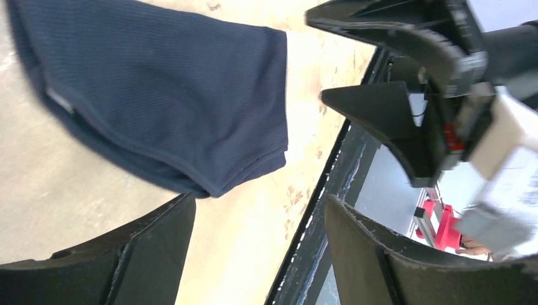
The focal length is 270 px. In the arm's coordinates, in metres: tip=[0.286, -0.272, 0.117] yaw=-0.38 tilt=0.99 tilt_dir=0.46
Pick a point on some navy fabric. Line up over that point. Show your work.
Navy fabric: at (167, 76)
Spot straight below the gripper: (181, 171)
Offset right in the picture ≈ -0.003 m
Offset up in the picture ≈ 0.071 m
Picture right, in the arm's axes = (cos(yaw), sin(yaw)) = (cos(-0.38), sin(-0.38)) = (0.929, -0.371)
Picture up, in the arm's axes = (-sin(yaw), cos(yaw)) = (0.371, 0.929)
Move = offset right × picture right + offset up × picture up = -0.003 × (0.929, -0.371) + 0.071 × (0.371, 0.929) = (0.024, 0.067) m
Goal = tip + move = (0.286, -0.272) + (0.024, 0.067) = (0.310, -0.205) m
Length of the move = √(0.024² + 0.067²) = 0.071 m
Lined up to begin with (within 0.02 m)? 0.071 ≥ 0.02, so no
